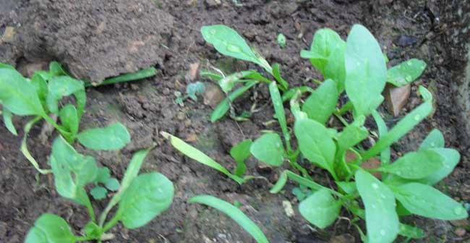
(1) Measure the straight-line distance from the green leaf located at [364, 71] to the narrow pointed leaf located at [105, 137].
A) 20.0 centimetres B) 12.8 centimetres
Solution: A
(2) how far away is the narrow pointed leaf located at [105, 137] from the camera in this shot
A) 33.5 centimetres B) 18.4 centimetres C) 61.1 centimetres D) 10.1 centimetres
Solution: C
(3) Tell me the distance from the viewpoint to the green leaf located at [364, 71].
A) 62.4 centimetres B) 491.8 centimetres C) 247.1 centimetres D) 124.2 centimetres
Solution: A
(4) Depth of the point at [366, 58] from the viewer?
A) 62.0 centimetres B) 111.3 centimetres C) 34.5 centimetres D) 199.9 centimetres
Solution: A
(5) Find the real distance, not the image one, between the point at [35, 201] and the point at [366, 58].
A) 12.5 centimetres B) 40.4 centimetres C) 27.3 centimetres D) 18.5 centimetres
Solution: C
